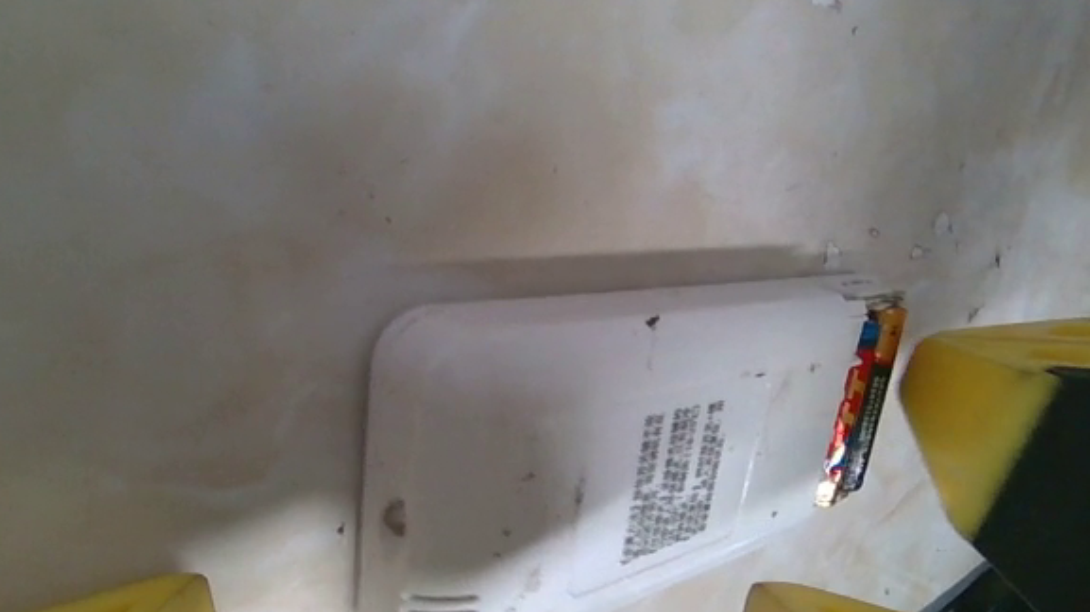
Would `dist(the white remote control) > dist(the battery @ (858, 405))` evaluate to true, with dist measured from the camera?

no

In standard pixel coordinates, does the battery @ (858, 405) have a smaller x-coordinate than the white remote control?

no

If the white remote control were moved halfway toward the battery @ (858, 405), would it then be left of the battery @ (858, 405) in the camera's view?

yes

